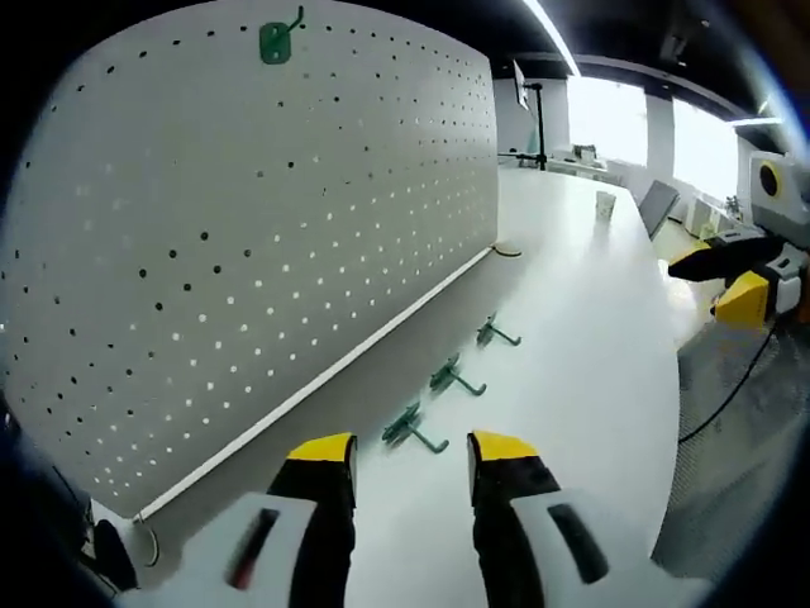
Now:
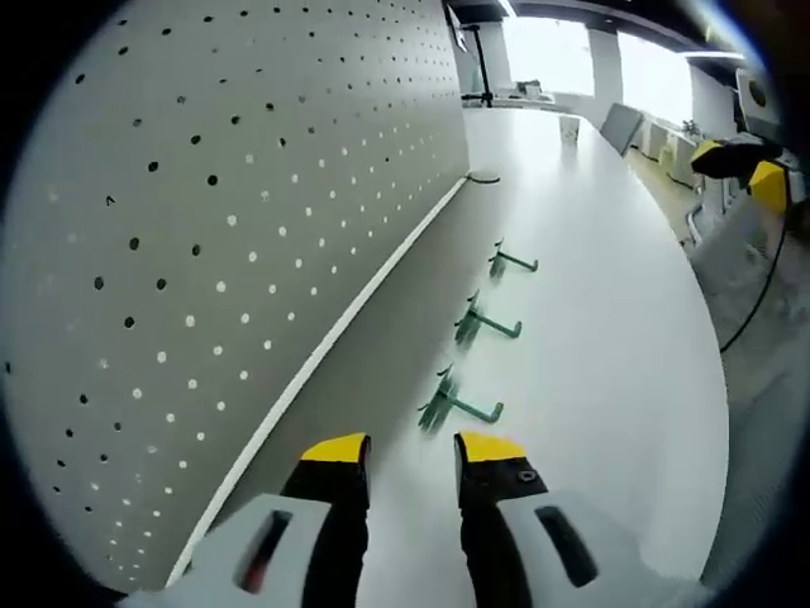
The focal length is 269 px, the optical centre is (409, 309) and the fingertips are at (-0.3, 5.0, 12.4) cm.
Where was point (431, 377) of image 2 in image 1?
[400, 408]
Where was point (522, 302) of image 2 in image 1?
[495, 369]
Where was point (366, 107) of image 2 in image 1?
[401, 164]
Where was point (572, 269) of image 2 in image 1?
[551, 349]
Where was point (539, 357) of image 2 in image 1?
[492, 415]
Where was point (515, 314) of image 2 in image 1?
[484, 378]
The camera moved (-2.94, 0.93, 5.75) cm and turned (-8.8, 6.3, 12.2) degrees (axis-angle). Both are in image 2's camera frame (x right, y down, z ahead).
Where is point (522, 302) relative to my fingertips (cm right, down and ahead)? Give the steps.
Match in image 1: (495, 369)
Lens distortion: small
Without the rotation = (495, 369) rotated by (8.8, -6.3, -12.2) degrees = (468, 310)
Shift in x = 468 - 522 = -54 px
Pixels from centre = 468 - 409 = 59 px
Depth = (focal length × move right - pixels from centre × move ahead) / shift = (269 × (-2.94) - 59 × 5.75) / (-54) = (-790.86 - 339.25) / (-54) = -1130.11 / (-54) = 20.9 cm
Right of the camera ≈ 9.4 cm
Down from the camera ≈ -0.6 cm
From the fingertips = (right, down, depth) - fingertips = (9.4, -0.6, 20.9) - (-0.3, 5.0, 12.4) = (9.7, -5.6, 8.5) cm
Is that point where the fingertips would close? no
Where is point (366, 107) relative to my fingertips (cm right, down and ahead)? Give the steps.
Match in image 1: (401, 164)
Lens distortion: too large to triangulate
Estimated depth ≈ 17.2 cm
Right of the camera ≈ -3.5 cm
Down from the camera ≈ -16.6 cm
From the fingertips = (right, down, depth) - fingertips = (-3.5, -16.6, 17.2) - (-0.3, 5.0, 12.4) = (-3.2, -21.6, 4.8) cm
Is that point where the fingertips would close? no
